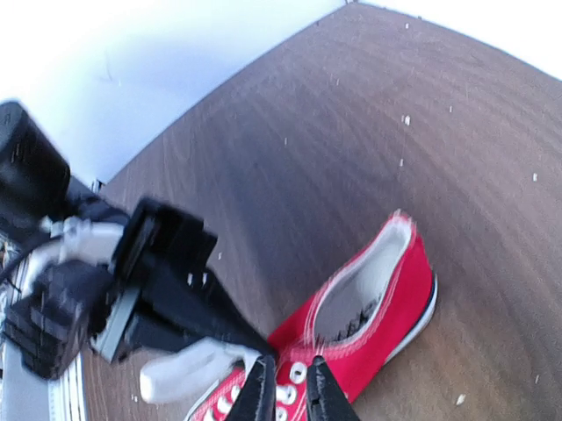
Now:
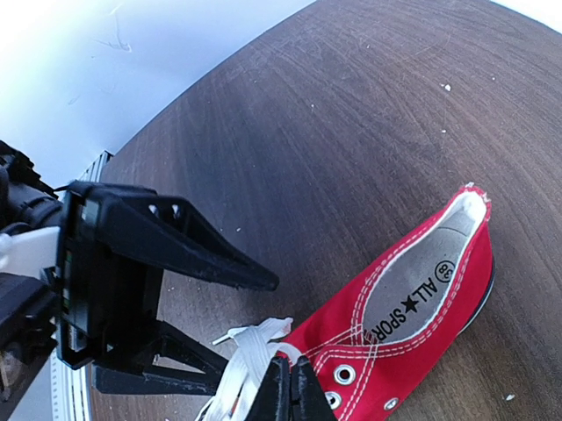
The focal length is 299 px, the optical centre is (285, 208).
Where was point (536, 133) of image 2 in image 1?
[487, 159]
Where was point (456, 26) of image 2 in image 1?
[419, 59]
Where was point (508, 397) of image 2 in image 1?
[459, 400]
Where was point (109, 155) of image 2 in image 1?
[100, 184]
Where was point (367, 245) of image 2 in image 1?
[330, 268]
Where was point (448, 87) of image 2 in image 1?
[407, 120]
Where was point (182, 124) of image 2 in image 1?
[168, 157]
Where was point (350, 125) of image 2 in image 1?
[318, 160]
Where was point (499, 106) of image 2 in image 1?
[454, 136]
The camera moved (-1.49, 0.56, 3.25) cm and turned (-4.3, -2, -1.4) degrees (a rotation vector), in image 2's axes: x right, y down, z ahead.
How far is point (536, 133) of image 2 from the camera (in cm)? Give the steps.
Match in image 1: (487, 159)
Lens distortion: too large to triangulate
Depth by eye ≈ 17.2 cm
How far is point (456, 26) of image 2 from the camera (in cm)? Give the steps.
Match in image 1: (419, 59)
Lens distortion: too large to triangulate
Depth by eye ≈ 26.4 cm
